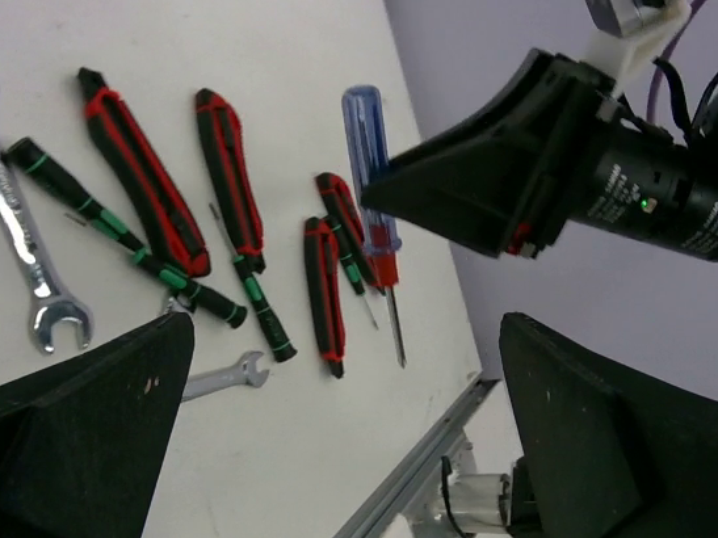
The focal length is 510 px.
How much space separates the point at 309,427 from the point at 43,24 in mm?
365

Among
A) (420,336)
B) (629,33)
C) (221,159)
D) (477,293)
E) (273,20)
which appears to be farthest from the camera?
(477,293)

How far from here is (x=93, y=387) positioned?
0.097 metres

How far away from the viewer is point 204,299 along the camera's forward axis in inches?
14.67

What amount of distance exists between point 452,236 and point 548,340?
0.161 m

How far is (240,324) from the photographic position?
39.5 centimetres

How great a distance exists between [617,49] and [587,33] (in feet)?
1.988

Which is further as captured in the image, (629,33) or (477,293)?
(477,293)

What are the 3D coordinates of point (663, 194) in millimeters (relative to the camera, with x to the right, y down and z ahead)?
(149, -36, 247)

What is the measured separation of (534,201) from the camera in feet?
0.804

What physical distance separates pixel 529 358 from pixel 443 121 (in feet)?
2.584

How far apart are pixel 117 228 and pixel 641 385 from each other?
1.058 feet

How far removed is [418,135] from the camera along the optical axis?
0.829 meters

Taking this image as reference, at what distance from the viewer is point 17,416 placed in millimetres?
77

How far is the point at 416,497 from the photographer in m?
0.573

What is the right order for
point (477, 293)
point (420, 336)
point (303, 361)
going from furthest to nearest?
point (477, 293) > point (420, 336) > point (303, 361)

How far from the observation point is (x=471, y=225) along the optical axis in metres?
0.266

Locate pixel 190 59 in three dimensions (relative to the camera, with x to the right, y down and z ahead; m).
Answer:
(-0.143, -0.178, 0.434)

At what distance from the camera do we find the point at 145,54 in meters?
0.395

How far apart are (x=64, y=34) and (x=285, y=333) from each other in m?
0.271

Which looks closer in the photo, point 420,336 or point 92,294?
point 92,294

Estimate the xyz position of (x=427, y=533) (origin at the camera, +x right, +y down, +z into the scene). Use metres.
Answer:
(0.077, 0.300, 0.577)
